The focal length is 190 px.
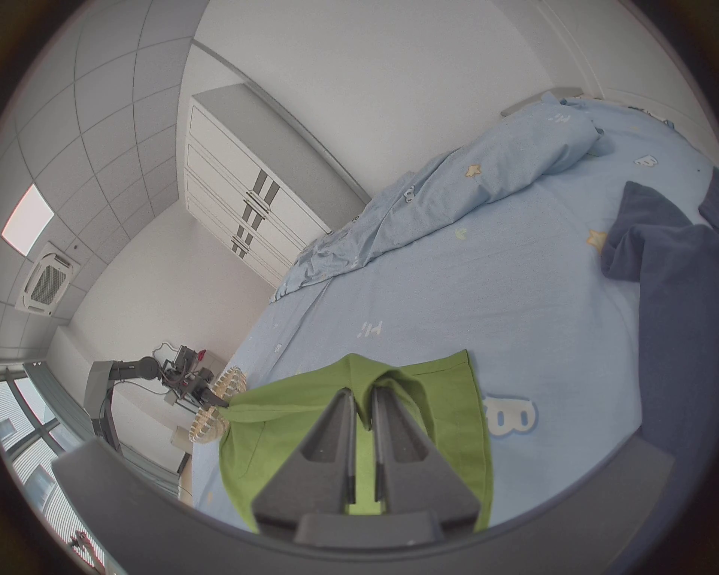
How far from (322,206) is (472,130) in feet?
3.643

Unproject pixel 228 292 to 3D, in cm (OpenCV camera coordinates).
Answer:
(-224.9, 8.0, 296.6)

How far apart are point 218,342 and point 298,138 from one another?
3.176 metres

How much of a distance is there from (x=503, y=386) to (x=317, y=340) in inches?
14.58

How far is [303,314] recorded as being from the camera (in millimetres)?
607

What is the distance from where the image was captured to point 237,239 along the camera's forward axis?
1.923m

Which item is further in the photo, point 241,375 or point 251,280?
point 251,280

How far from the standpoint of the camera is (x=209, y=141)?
1.006 m

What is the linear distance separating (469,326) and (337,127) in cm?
158.9

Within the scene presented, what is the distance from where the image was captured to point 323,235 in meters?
1.381

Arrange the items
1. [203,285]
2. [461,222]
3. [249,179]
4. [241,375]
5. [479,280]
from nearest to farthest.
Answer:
[479,280]
[461,222]
[241,375]
[249,179]
[203,285]

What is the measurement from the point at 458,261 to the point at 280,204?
4.504 feet

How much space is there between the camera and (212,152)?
3.541 ft

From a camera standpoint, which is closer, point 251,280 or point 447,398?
point 447,398

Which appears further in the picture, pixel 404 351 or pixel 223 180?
pixel 223 180

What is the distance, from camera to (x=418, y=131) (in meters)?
1.011

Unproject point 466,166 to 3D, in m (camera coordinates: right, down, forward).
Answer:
(0.227, -0.256, 0.333)

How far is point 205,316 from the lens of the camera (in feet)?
8.856

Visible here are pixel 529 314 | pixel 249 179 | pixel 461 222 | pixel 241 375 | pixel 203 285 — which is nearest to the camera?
pixel 529 314

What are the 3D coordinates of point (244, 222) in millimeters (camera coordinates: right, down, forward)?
(-1077, -625, 1622)

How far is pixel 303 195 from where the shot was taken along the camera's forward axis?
3.984 feet

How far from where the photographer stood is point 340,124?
1143 mm

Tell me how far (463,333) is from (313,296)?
1.831 ft
